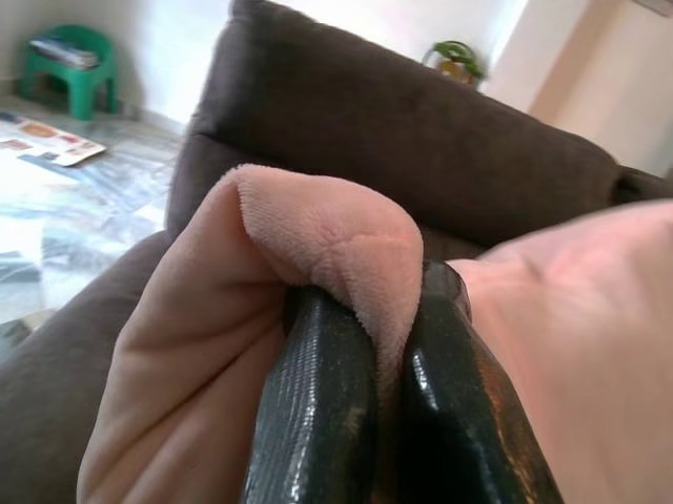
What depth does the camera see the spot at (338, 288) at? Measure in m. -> About 0.07 m.
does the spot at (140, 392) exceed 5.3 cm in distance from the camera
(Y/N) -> Y.
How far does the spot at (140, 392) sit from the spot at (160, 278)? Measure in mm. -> About 27 mm.
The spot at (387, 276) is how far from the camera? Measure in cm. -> About 6 cm.
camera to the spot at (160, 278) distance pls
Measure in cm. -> About 9 cm.
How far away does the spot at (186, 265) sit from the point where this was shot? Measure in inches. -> About 3 in.
